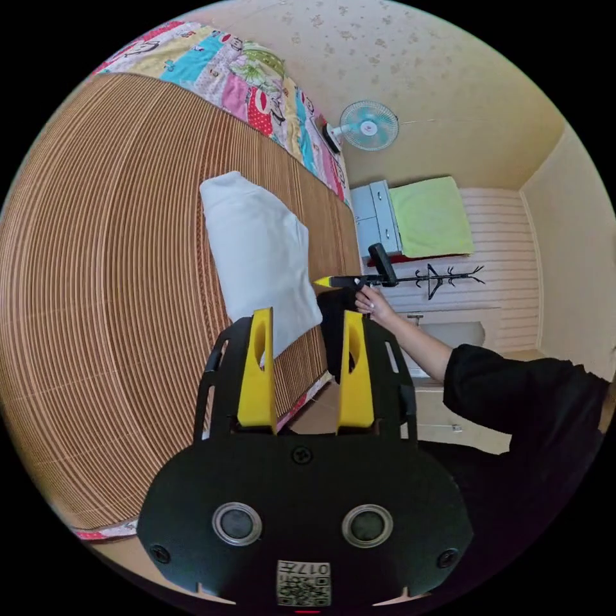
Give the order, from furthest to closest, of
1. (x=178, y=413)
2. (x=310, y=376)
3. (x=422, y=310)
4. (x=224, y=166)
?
(x=422, y=310) → (x=310, y=376) → (x=224, y=166) → (x=178, y=413)

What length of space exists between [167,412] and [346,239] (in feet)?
3.366

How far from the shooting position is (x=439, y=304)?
2.078 meters

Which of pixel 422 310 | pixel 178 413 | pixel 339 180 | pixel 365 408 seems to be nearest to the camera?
pixel 365 408

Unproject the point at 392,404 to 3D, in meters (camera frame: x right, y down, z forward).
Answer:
(0.034, 0.038, 0.066)

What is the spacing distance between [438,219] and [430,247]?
1.218ft

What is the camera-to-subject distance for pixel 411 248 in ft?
6.332

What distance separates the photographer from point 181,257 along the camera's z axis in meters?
0.237

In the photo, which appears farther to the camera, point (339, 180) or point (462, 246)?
point (462, 246)

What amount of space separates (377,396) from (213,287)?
1.012ft

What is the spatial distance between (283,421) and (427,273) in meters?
2.464

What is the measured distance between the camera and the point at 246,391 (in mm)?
71

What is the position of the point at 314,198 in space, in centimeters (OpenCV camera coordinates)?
(1.4, -48.4, 67.3)

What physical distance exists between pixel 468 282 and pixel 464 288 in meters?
0.100

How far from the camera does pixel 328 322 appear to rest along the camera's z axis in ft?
2.057

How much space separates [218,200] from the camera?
28.1 cm

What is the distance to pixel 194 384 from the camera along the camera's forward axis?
0.794ft

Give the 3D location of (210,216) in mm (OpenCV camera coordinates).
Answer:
(-184, -177, 272)

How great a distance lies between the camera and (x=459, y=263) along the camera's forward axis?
180.8 centimetres

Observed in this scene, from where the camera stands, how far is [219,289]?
300mm

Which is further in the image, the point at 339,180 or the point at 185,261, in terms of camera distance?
the point at 339,180

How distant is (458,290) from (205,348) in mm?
2689

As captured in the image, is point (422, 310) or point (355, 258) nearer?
point (355, 258)
